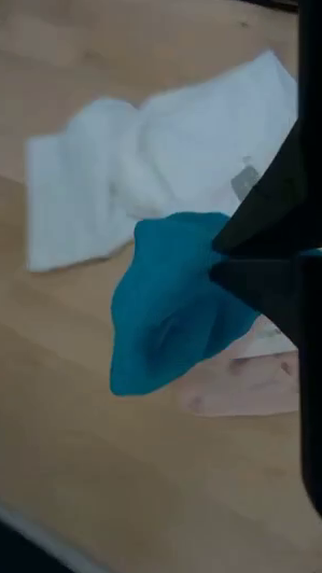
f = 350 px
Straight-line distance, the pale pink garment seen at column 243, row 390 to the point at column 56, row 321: sixteen centimetres.
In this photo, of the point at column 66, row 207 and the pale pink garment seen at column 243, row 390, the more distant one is the point at column 66, row 207.
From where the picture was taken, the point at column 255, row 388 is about twenty-six centimetres away.
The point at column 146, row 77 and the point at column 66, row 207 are fifteen centimetres apart.
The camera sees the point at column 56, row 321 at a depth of thirty centimetres.
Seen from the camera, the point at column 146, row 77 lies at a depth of thirty-three centimetres.
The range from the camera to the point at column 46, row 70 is thirty-five centimetres.
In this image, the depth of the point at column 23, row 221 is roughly thirty-two centimetres.
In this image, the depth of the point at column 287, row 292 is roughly six centimetres.
